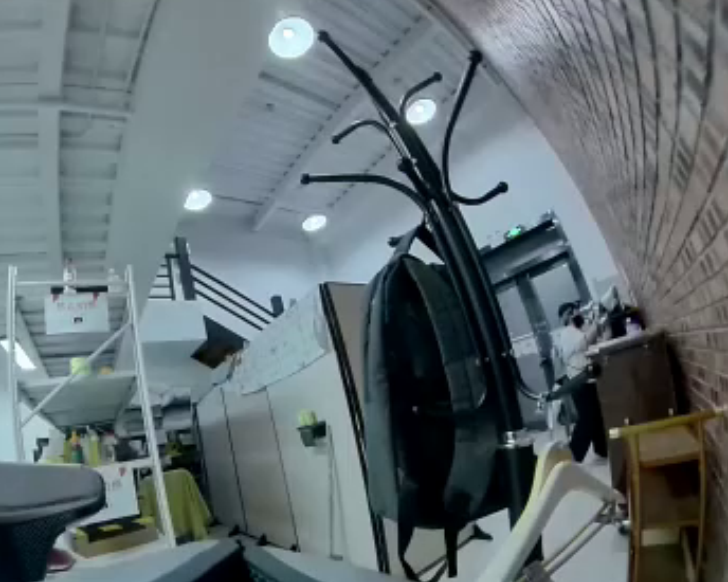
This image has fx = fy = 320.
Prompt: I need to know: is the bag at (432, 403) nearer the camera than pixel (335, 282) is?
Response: Yes

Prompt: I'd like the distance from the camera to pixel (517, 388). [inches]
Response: 18.1

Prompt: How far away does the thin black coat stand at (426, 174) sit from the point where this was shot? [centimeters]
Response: 56.1

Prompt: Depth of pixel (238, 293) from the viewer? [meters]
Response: 4.732

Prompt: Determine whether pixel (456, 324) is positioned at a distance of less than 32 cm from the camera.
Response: No

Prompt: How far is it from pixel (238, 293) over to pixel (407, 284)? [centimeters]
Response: 463.9

